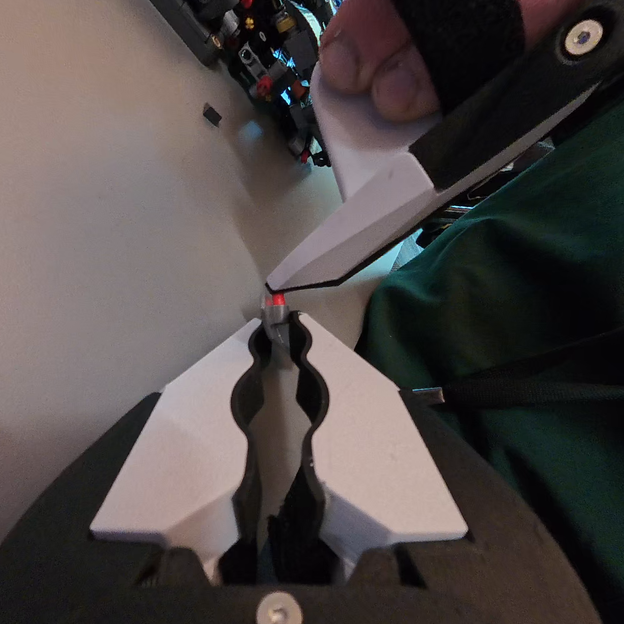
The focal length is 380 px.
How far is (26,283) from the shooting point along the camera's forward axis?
0.329ft

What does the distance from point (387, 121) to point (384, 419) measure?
0.09 metres

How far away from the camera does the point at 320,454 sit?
0.07m

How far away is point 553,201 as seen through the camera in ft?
0.83

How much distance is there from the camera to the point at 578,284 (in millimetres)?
212

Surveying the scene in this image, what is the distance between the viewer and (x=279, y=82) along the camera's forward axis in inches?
9.30

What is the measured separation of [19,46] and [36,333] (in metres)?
0.10

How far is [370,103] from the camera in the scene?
123 millimetres

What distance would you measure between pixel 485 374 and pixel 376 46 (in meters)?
0.16

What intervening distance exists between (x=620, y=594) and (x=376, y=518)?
0.16 metres

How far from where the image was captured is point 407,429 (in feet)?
0.27

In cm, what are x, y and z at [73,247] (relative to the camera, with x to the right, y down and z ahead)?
(-7.6, -1.9, 11.6)

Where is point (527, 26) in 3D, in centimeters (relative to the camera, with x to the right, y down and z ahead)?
(5.0, -6.6, 10.3)

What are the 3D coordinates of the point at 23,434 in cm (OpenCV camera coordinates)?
(-7.3, 3.1, 8.6)

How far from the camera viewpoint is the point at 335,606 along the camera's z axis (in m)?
0.05

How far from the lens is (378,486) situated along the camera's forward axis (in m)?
0.07
